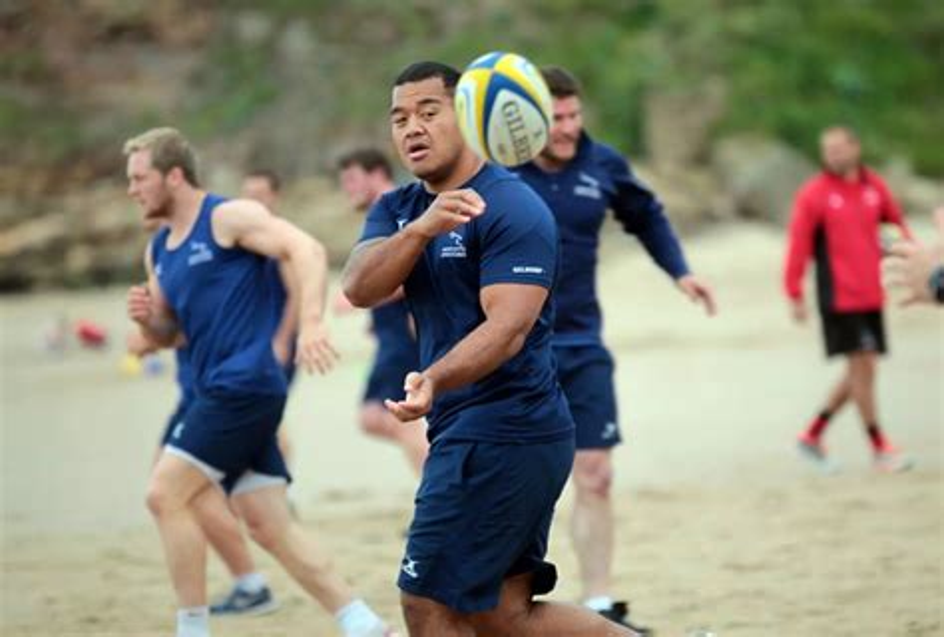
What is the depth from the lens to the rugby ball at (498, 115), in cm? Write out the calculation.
Edge pixels: (505, 51), (505, 165)
Real size across the view ≈ 35.3 cm
Size in the image = 165 - 51 = 114 px
Focal length ≈ 3480 px
Distance from the camera = focal length · real size / size in the image = 3480 · 35.3 / 114 = 1077.6 cm
